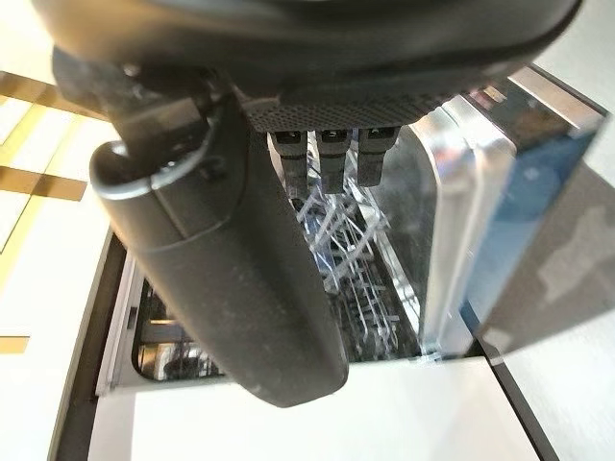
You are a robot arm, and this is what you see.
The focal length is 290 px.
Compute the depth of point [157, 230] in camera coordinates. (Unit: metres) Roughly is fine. 0.05 m
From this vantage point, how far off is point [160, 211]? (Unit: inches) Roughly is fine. 2 in
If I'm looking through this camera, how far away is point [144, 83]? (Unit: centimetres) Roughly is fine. 4 cm
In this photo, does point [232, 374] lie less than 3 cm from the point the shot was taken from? No
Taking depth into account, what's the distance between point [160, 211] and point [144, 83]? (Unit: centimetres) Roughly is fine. 2 cm
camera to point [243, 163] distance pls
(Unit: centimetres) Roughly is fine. 5 cm
